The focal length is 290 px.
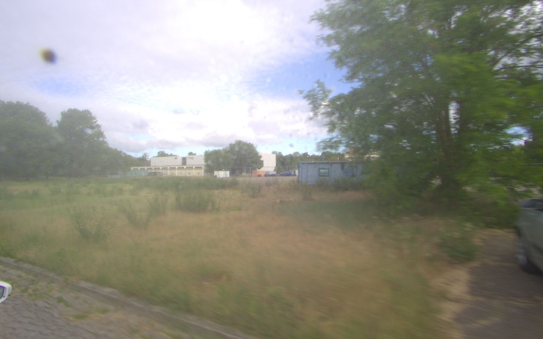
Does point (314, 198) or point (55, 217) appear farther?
point (314, 198)

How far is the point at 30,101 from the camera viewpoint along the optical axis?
67.8 metres

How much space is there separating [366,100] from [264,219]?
3887mm

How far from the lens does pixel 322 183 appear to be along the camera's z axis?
1665 cm

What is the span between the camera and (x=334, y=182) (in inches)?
618

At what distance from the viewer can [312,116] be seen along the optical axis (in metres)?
8.81

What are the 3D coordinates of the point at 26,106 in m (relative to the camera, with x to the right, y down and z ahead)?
(-56.60, -14.07, 66.31)

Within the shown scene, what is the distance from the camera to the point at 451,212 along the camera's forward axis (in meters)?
6.93

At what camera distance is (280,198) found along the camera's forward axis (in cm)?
1377

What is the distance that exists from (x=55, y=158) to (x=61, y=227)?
43.9m

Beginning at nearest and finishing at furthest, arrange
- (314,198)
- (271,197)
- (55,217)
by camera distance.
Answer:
(55,217)
(314,198)
(271,197)

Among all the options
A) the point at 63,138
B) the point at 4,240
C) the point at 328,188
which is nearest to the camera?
the point at 4,240

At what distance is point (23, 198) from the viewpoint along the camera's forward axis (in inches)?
602

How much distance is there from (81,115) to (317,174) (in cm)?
4387

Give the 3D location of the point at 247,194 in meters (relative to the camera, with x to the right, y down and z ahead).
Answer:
(-1.33, 1.32, 15.92)

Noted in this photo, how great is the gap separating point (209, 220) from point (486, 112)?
6.94 m

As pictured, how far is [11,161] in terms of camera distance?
54150mm

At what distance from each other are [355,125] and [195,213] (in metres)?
6.00

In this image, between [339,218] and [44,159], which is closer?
[339,218]

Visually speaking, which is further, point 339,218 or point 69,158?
point 69,158

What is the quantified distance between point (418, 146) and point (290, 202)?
6.25 m

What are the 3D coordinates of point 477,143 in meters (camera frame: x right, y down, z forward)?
(3.57, -0.43, 5.06)

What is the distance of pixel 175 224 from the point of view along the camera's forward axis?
25.5 ft
